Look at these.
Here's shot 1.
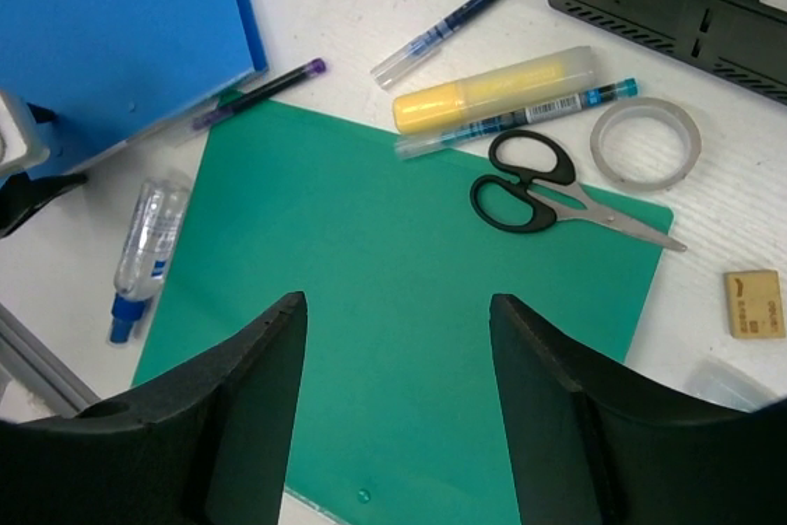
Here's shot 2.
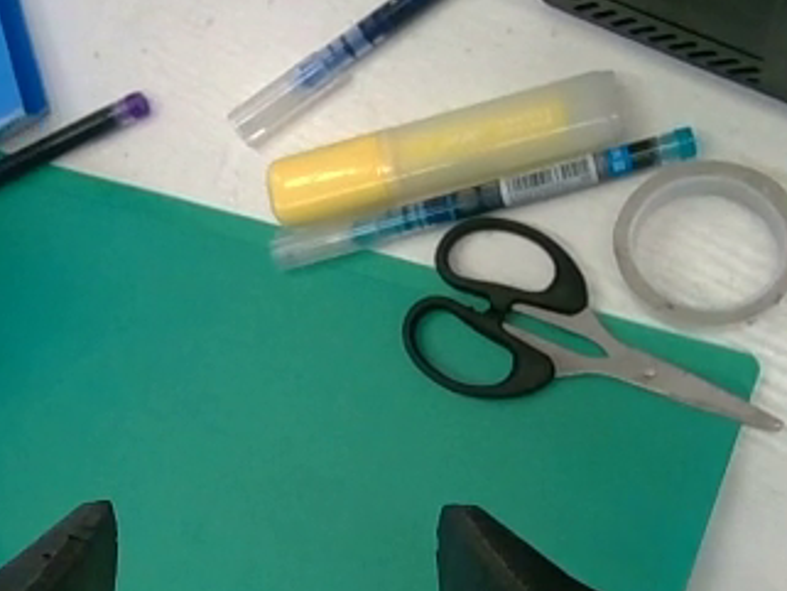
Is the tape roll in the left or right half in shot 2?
Right

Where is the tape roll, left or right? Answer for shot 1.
Right

